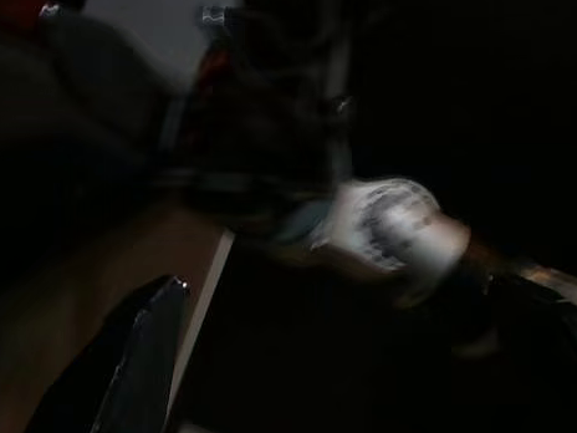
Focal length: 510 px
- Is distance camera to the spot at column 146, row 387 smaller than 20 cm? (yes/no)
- yes
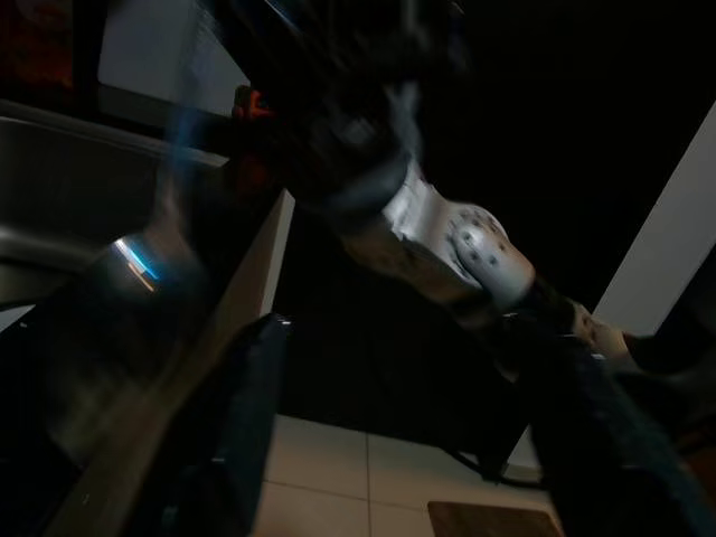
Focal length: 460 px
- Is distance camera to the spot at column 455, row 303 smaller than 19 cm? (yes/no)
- no
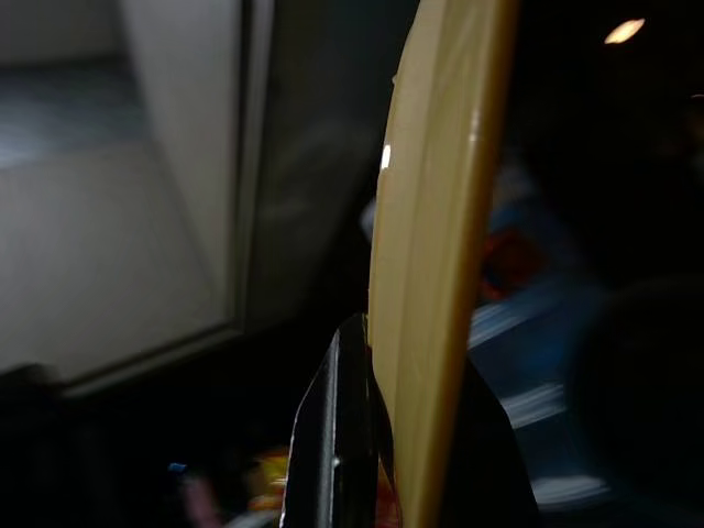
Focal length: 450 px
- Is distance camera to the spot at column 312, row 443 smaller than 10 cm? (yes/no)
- yes
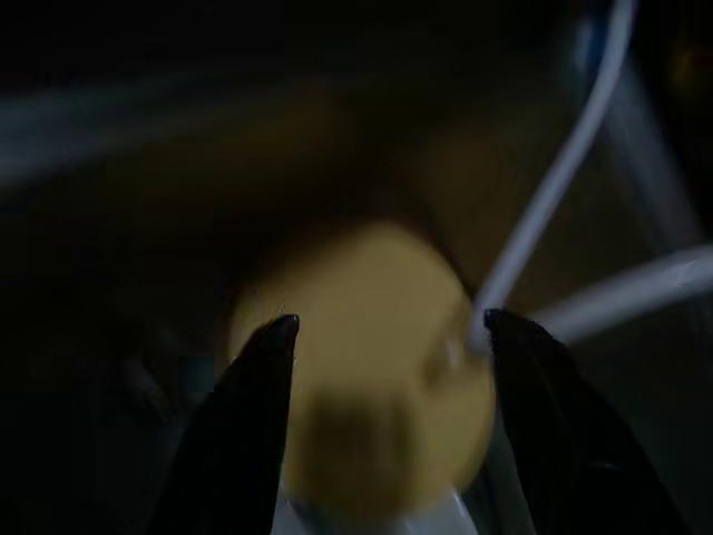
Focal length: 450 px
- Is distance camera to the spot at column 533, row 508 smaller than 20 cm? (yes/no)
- yes
